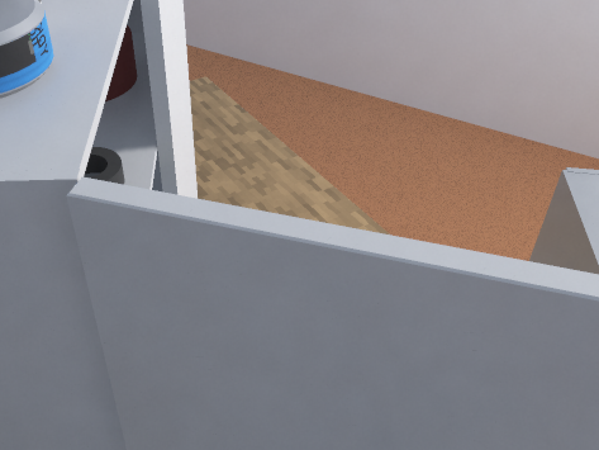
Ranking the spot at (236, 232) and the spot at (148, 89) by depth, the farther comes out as the spot at (148, 89).
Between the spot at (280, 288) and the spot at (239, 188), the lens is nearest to the spot at (280, 288).
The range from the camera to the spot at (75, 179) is 27.6 centimeters.
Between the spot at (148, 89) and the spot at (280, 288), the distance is 43.0 centimeters.
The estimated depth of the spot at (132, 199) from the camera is 26.8 centimeters.
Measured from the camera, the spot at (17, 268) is 30.8 centimeters away.
